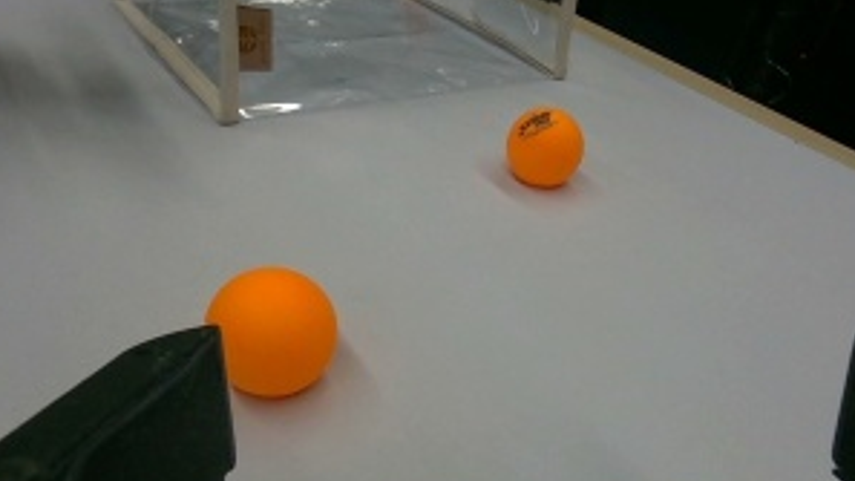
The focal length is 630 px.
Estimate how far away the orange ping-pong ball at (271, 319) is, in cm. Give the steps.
True size ~ 3.8 cm
Edge pixels: (253, 272), (298, 390)
Size in the image = sqrt((298 - 253)**2 + (390 - 272)**2) = 126 px
Distance from the camera = focal length * true size / size in the image = 630 * 3.8 / 126 = 19.0 cm
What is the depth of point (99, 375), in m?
0.071
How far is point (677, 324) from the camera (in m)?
0.261
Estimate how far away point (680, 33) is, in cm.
159.6
